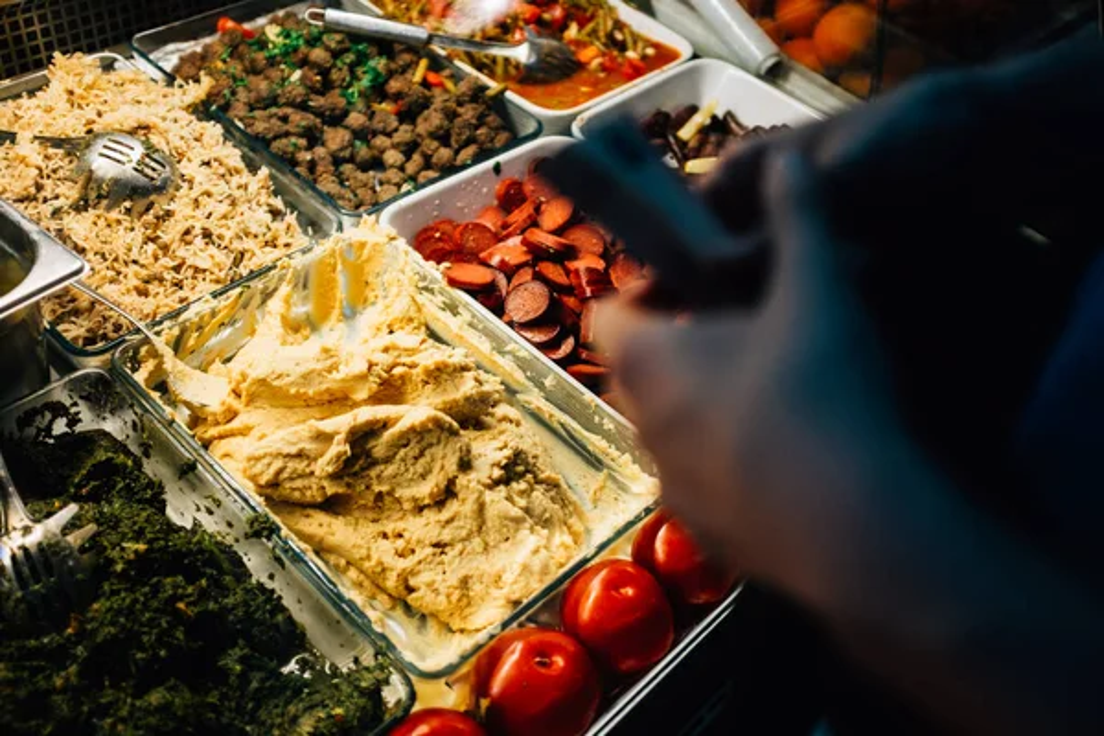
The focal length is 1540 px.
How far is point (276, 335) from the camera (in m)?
0.923
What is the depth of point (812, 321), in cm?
56.1
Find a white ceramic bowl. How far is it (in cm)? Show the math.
Pixel: (701, 92)
Edge pixels: (576, 118), (817, 113)
Size in the image = sqrt((817 - 576)**2 + (118 - 113)**2) = 241 px
True size ~ 18.9 cm
Depth = focal length * true size / size in the image = 1540 * 18.9 / 241 = 120.8 cm
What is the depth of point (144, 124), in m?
1.057
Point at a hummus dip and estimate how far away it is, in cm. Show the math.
Pixel: (389, 444)
Edge pixels: (267, 304), (529, 595)
Size in the image = sqrt((529 - 267)**2 + (595 - 304)**2) = 392 px
True size ~ 21.4 cm
Depth = focal length * true size / size in the image = 1540 * 21.4 / 392 = 84.1 cm
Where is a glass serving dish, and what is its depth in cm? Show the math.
Pixel: (527, 387)
Edge pixels: (129, 343), (633, 523)
Size in the image = sqrt((633 - 129)**2 + (523 - 343)**2) = 535 px
True size ~ 31.8 cm
Depth = focal length * true size / size in the image = 1540 * 31.8 / 535 = 91.5 cm
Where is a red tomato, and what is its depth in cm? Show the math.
Pixel: (619, 615)
Edge pixels: (578, 575), (661, 657)
Size in the image = sqrt((661 - 578)**2 + (657 - 575)**2) = 117 px
True size ~ 6.0 cm
Depth = focal length * true size / size in the image = 1540 * 6.0 / 117 = 79.0 cm
